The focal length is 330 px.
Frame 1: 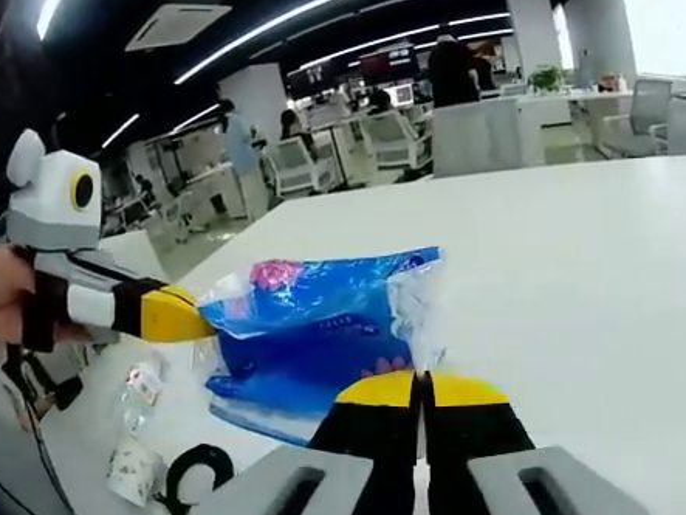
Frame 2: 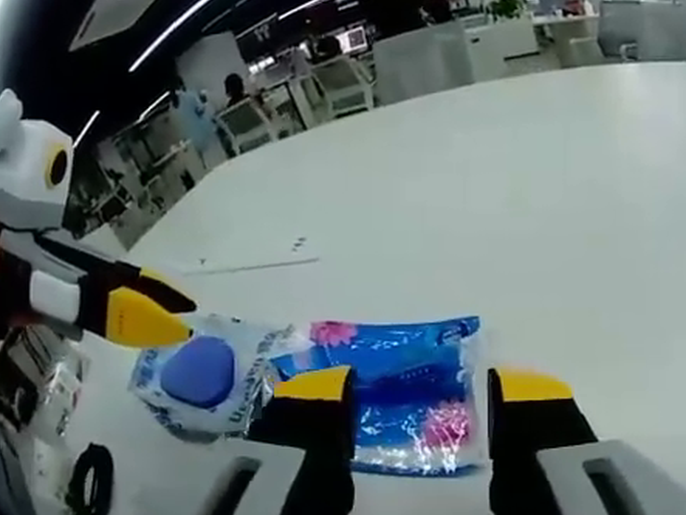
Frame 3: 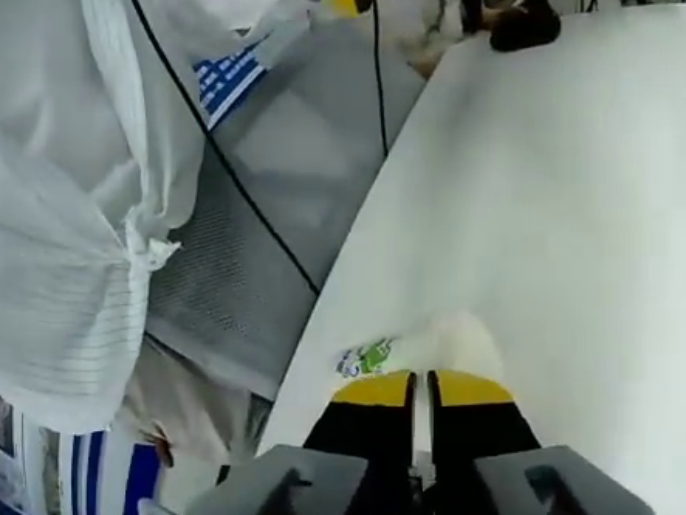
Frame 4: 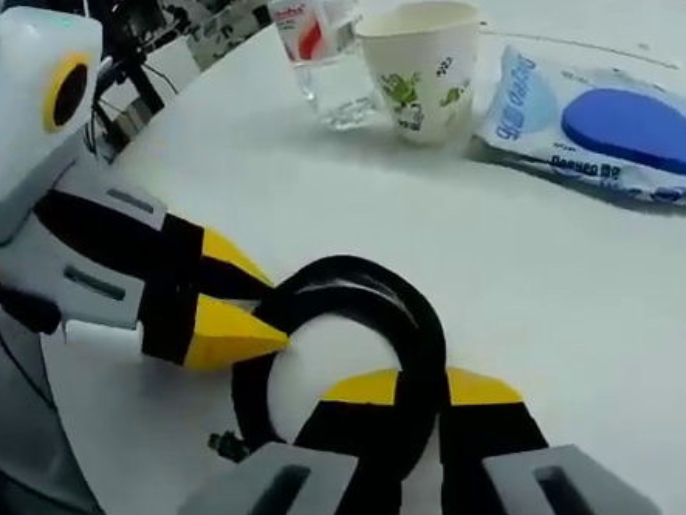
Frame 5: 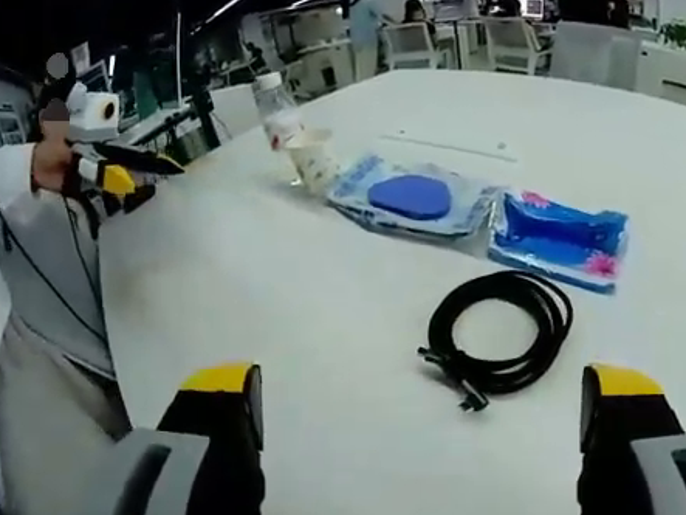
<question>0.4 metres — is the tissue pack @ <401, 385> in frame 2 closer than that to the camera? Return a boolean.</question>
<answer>True</answer>
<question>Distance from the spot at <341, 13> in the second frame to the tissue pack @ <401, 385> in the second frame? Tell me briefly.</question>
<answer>3.37 metres</answer>
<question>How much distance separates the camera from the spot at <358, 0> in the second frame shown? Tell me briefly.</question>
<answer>About 2.44 metres.</answer>
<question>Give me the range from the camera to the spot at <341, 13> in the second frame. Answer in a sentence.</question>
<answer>I'd estimate 2.54 metres.</answer>
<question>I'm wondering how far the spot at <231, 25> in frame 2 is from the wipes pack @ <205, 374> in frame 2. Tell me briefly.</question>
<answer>~5.92 metres</answer>
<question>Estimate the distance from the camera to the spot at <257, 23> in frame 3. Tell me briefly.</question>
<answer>0.23 metres, roughly.</answer>
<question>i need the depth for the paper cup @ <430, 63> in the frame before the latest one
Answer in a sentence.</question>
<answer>I'd say 0.14 metres.</answer>
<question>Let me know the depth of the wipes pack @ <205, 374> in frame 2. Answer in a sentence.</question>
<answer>That's 0.27 metres.</answer>
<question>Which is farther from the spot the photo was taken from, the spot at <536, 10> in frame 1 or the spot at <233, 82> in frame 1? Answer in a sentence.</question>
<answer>The spot at <233, 82> in frame 1 is the farther one.</answer>
